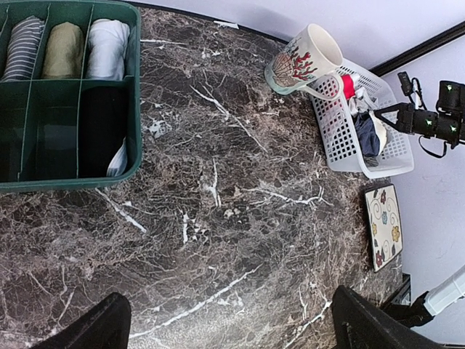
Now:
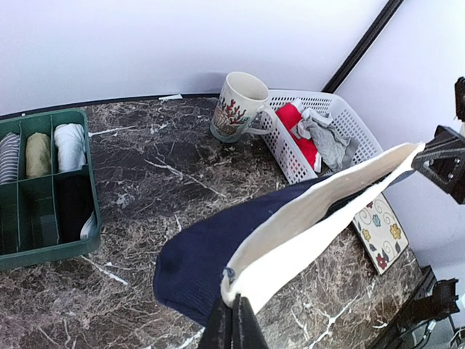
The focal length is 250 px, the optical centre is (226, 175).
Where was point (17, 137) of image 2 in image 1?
[40, 23]
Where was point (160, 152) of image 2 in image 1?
[209, 82]
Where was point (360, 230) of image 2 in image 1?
[371, 222]
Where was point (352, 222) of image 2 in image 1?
[366, 213]
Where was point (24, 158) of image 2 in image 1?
[44, 52]
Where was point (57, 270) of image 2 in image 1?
[62, 202]
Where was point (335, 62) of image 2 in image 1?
[393, 51]
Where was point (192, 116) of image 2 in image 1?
[248, 53]
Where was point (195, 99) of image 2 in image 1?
[253, 35]
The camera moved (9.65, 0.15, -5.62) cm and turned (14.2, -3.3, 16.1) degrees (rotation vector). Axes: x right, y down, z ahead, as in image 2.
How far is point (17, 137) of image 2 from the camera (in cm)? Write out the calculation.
Same point in image 1: (40, 23)
Lens distortion: too large to triangulate
Depth ≈ 31.3 cm
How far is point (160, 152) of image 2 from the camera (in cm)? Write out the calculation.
Same point in image 1: (209, 82)
Lens distortion: too large to triangulate
Depth ≈ 48.1 cm
